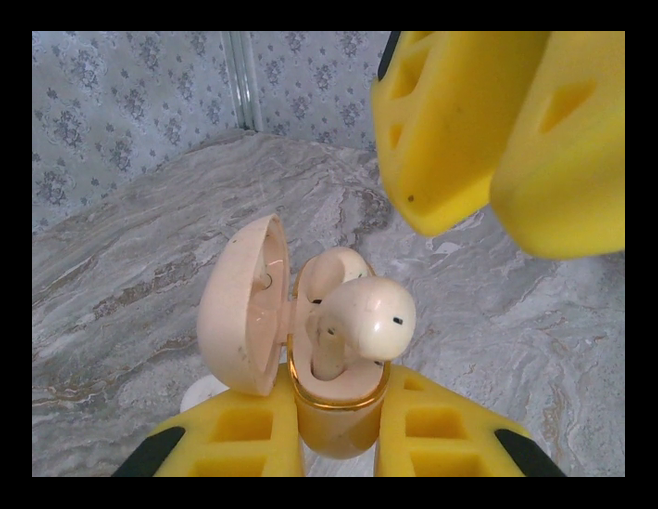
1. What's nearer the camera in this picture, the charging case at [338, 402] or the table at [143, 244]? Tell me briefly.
Looks like the charging case.
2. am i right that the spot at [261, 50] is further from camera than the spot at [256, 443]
Yep
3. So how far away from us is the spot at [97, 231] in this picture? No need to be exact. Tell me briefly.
About 0.48 metres.
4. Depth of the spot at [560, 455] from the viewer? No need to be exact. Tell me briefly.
Maybe 0.26 metres.
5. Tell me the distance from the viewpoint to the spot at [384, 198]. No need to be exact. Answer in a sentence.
The depth is 0.53 metres.
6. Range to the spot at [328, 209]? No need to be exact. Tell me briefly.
0.51 metres or so.
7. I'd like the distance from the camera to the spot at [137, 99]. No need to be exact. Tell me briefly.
Maybe 0.58 metres.
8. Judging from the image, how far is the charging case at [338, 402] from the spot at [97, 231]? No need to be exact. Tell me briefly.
Around 0.51 metres, point to point.
